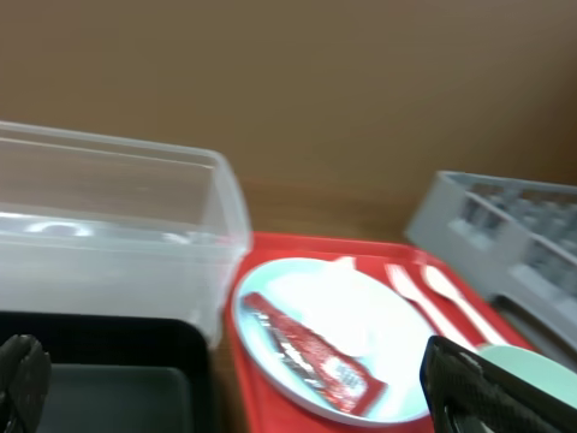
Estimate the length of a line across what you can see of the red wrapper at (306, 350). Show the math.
True size ≈ 13.1 cm
Endpoints: (243, 299), (371, 404)
Size in the image = √((371 - 243)² + (404 - 299)²) = 166 px
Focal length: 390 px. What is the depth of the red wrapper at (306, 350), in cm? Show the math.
Distance from the camera = focal length × true size / size in the image = 390 × 13.1 / 166 = 30.8 cm
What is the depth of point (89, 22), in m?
0.497
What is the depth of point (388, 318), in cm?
38.1
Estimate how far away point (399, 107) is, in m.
0.640
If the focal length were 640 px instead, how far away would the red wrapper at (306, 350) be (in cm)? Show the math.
Distance from the camera = focal length × true size / size in the image = 640 × 13.1 / 166 = 50.5 cm
